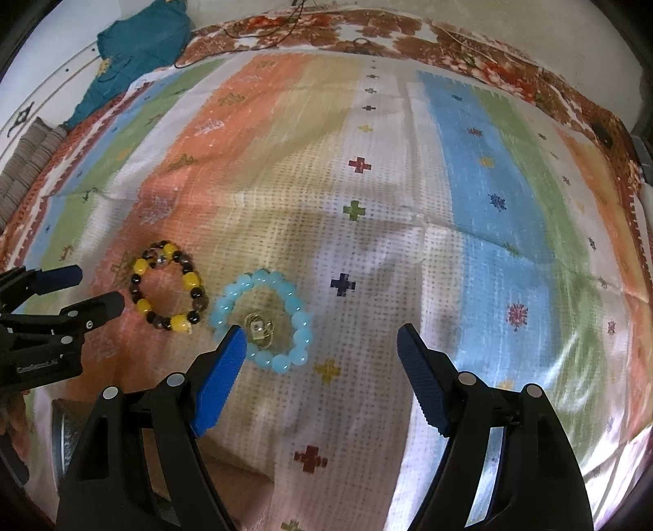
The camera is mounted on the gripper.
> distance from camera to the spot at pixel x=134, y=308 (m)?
around 0.159 m
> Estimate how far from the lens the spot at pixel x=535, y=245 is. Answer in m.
around 0.177 m
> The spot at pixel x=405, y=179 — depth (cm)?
around 20.2 cm
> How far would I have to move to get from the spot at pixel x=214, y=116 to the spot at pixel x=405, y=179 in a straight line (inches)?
around 9.9 in
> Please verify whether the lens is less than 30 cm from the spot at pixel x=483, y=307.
yes
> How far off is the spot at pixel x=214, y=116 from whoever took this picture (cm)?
around 26.0 cm
